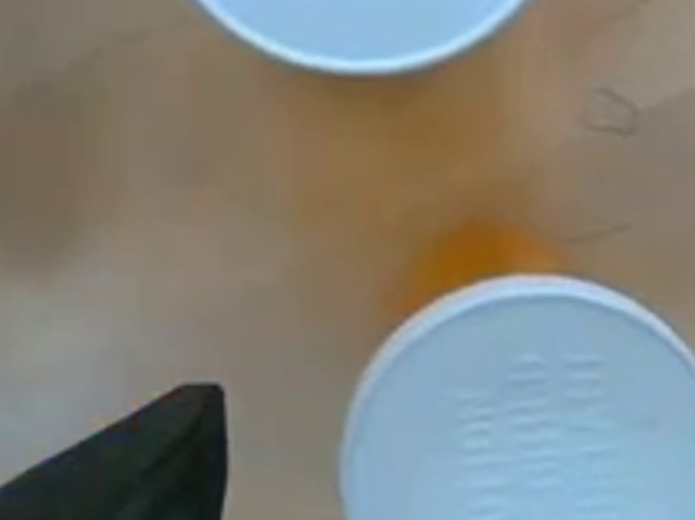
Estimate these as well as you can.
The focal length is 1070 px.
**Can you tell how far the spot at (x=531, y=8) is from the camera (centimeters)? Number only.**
16.9

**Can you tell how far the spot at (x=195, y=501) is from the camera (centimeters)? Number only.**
9.5

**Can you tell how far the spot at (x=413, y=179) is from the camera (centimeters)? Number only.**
17.5

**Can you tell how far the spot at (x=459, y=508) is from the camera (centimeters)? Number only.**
11.7

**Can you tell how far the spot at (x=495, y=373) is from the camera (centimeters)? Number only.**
11.4

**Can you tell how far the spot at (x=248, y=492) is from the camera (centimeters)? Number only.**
18.7

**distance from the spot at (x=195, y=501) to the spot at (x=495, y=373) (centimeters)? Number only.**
3.6

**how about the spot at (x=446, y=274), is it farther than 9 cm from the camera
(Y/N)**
Y

